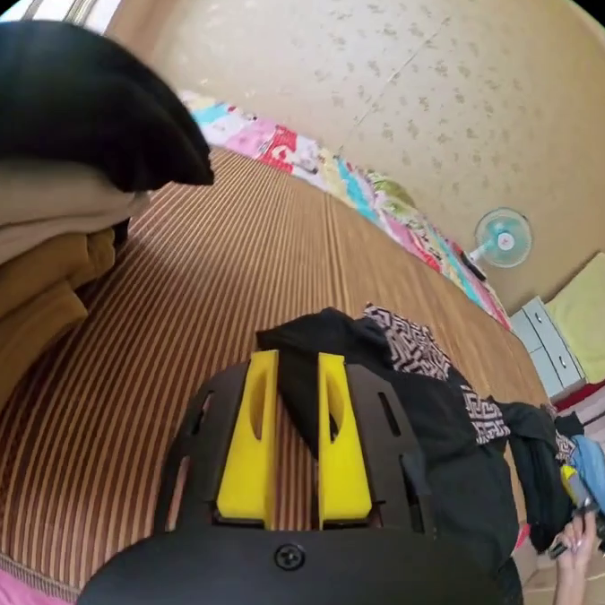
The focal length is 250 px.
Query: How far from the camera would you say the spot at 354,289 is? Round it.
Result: In camera coordinates, the spot at 354,289 has a depth of 16 in.
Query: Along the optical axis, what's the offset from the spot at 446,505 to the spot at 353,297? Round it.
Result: From the viewpoint, the spot at 353,297 is farther than the spot at 446,505 by approximately 7 in.
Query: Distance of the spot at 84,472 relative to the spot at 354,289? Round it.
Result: The distance separating the spot at 354,289 and the spot at 84,472 is roughly 16 in.
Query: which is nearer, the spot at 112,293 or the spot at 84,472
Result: Between the spot at 84,472 and the spot at 112,293, the nearer to the camera turns out to be the spot at 84,472.
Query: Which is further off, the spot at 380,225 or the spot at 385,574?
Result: Between the spot at 380,225 and the spot at 385,574, the more distant from the lens is the spot at 380,225.
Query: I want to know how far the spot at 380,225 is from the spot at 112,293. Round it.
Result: Measured point to point, the spot at 380,225 and the spot at 112,293 are 30 in apart.
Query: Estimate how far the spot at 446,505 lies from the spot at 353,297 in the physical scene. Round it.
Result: The segment joining the spot at 353,297 and the spot at 446,505 has a length of 13 in.
